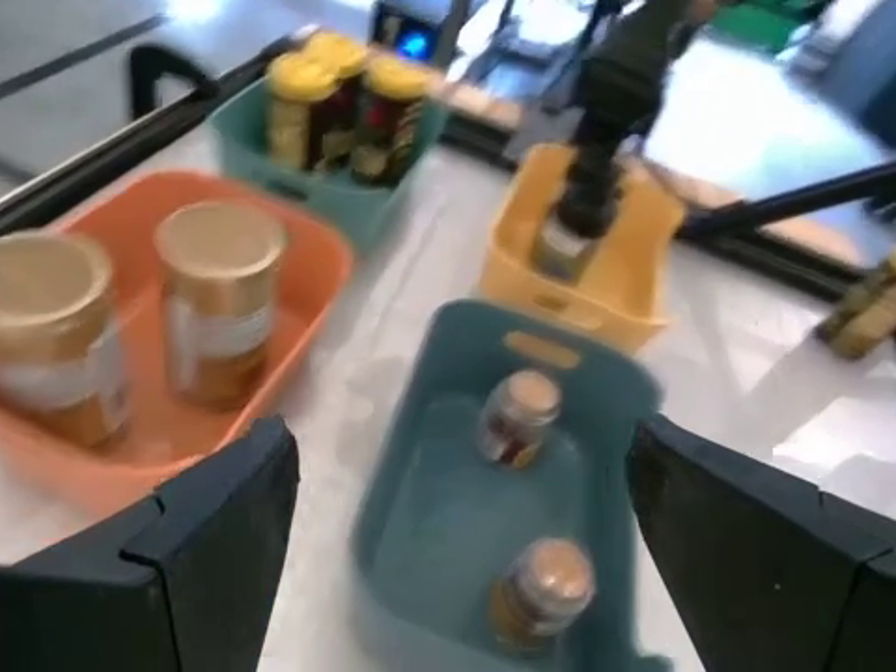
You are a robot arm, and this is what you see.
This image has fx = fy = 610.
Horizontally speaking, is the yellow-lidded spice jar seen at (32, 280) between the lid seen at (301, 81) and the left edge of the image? Yes.
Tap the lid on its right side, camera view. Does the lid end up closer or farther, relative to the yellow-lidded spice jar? Closer.
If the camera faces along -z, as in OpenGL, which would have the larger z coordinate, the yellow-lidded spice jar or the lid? The yellow-lidded spice jar.
